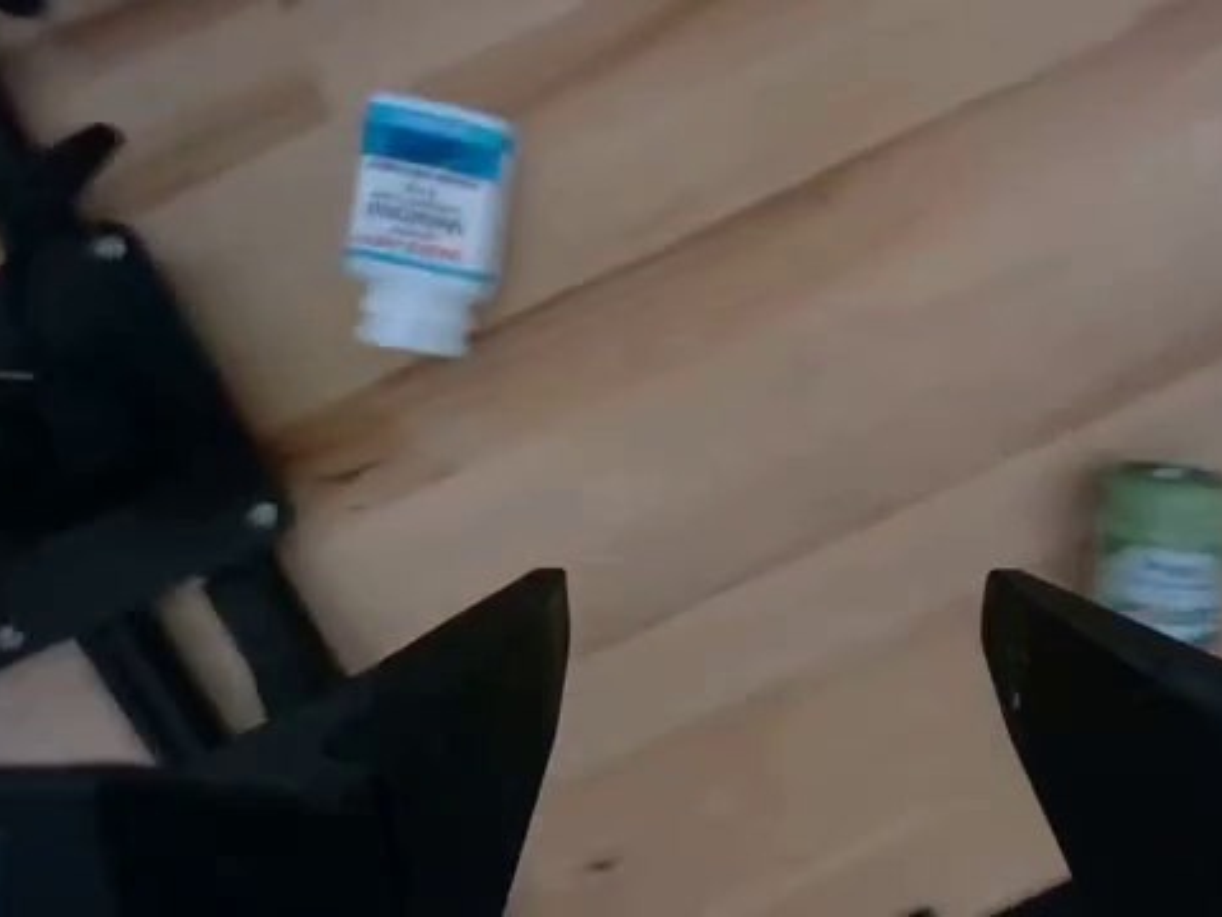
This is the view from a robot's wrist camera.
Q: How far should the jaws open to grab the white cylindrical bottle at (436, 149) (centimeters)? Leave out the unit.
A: 4.9
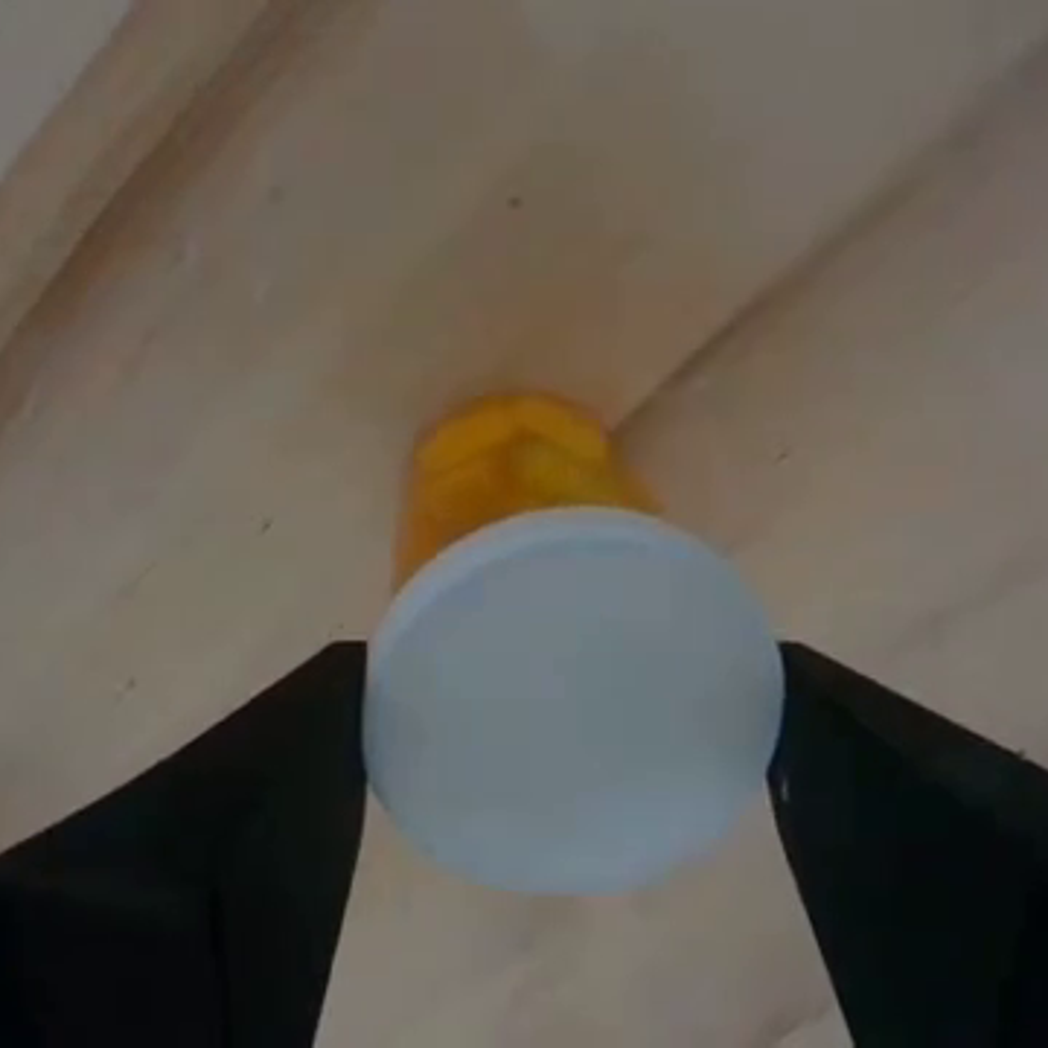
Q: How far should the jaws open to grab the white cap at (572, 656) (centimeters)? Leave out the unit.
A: 4.3
